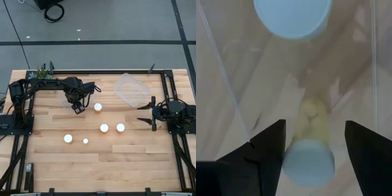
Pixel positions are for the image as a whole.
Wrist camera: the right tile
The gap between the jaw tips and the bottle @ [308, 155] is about 0.027 metres.
